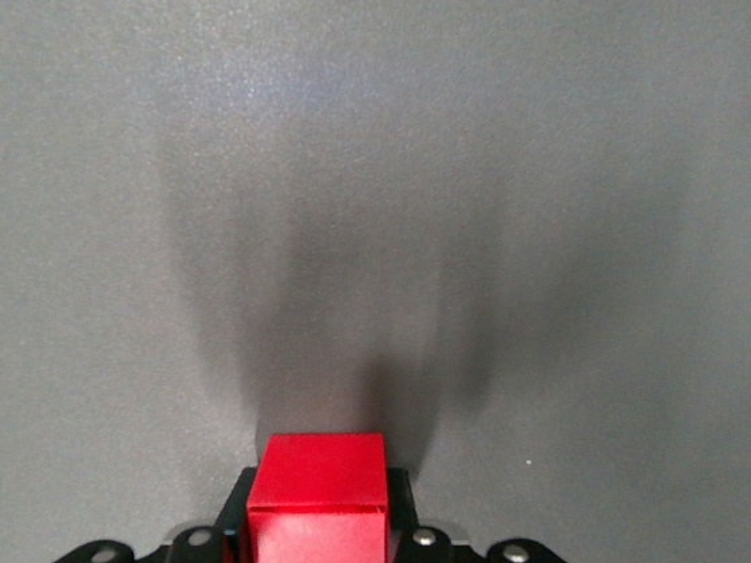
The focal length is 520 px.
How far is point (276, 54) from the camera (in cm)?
12.9
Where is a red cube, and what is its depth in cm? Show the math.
Pixel: (319, 498)
Edges: (249, 526), (387, 523)
Apparent size = √((387 - 249)² + (526 - 523)²) = 138 px
Physical size ≈ 3.3 cm
Distance from the camera = focal length × physical size / apparent size = 520 × 3.3 / 138 = 12.4 cm
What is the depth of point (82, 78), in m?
0.130
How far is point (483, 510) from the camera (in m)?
0.165
